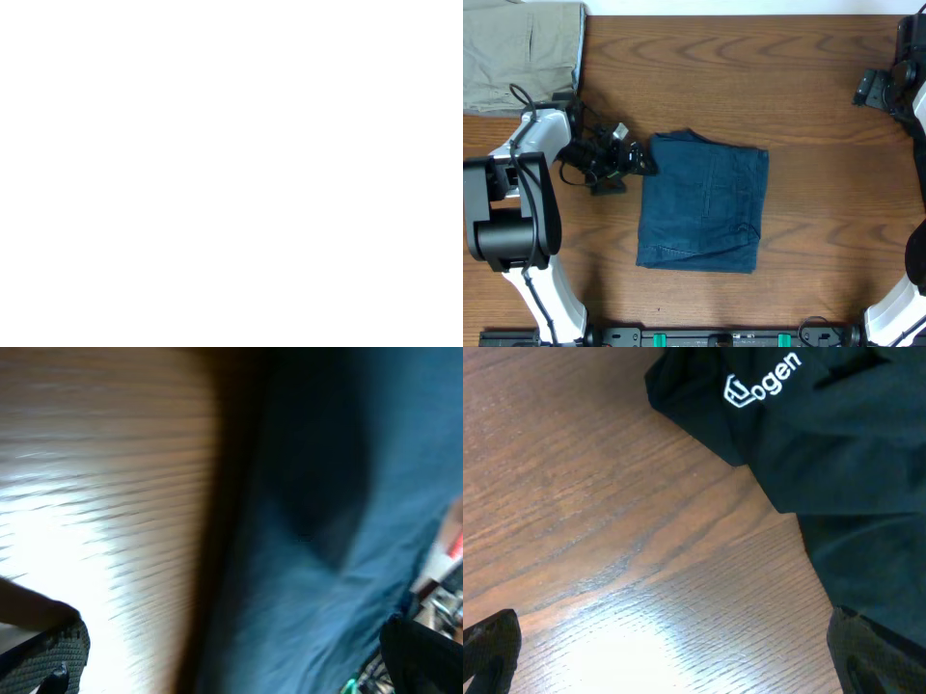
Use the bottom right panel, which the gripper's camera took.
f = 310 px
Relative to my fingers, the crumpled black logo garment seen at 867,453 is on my right.
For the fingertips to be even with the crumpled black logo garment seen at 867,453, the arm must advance 13.6cm.
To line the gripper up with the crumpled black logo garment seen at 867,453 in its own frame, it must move 2.5cm up.
